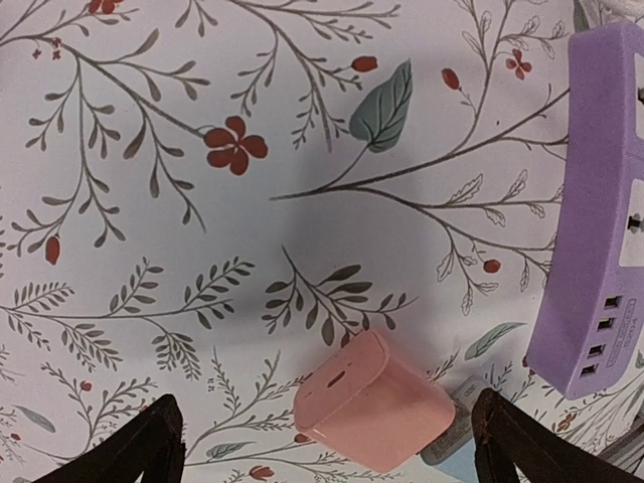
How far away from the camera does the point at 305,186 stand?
107 mm

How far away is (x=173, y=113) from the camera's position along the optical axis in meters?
0.097

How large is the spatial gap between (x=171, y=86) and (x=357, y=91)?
0.060 m

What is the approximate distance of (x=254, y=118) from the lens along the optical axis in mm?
101

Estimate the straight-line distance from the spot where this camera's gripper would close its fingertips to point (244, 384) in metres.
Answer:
0.042

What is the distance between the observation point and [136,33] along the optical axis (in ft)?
0.290

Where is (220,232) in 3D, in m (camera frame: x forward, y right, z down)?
(0.107, -0.033, -0.002)

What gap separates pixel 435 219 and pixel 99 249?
0.119 m

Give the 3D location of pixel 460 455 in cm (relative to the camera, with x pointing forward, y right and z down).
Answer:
(11.0, 5.4, 8.6)

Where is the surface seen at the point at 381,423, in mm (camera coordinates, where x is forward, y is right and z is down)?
(100, 19, 60)

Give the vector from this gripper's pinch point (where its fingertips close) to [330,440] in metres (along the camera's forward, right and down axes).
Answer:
(0.007, 0.001, 0.014)

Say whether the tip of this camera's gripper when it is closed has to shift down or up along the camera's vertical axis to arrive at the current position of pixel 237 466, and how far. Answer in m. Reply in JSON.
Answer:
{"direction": "down", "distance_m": 0.052}

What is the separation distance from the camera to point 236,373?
0.120 meters

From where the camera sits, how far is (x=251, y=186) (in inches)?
4.15

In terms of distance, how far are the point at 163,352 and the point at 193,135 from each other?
7.9 centimetres

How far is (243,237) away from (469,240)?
8.0cm

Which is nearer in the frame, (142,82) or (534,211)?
(142,82)

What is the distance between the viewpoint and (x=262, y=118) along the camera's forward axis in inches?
3.97

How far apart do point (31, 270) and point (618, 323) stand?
9.44 inches

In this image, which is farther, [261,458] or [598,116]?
[261,458]

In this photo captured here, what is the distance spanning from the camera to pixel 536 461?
0.184ft

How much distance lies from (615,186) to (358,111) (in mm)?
100

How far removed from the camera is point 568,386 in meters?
0.110

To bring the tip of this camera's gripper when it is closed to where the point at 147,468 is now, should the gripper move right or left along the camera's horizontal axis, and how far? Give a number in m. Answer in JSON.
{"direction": "left", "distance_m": 0.053}

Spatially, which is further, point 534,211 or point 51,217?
point 534,211
